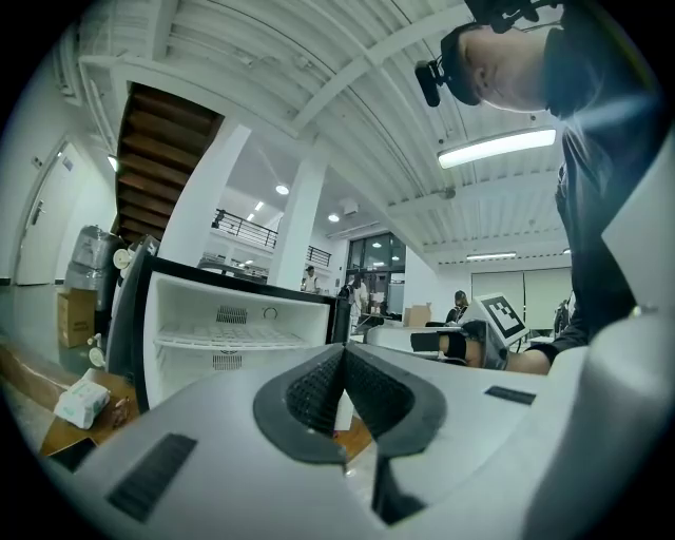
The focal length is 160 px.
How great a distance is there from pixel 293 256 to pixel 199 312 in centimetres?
90.2

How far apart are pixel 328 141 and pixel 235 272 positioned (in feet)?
5.604

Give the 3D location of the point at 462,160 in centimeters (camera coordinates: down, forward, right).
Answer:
(-99.0, 108.1, 114.2)

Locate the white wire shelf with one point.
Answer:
(226, 341)

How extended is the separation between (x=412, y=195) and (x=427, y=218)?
0.689 meters

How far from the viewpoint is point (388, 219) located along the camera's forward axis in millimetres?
2512

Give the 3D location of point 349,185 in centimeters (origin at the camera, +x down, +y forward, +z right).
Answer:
(-105.4, 188.6, 13.9)

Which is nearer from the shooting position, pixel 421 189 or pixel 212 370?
pixel 212 370

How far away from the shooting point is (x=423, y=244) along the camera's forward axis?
11.745 feet

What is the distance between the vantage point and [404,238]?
302.2cm

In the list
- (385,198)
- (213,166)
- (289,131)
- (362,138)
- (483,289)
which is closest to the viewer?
(213,166)

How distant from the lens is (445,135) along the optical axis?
112.0 cm

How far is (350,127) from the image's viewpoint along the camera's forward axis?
1313 millimetres

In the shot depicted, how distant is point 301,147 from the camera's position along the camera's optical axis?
1372 mm

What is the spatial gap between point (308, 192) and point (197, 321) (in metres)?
1.317

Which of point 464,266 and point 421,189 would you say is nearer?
point 421,189

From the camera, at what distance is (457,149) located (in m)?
1.008

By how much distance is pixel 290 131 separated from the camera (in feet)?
3.978
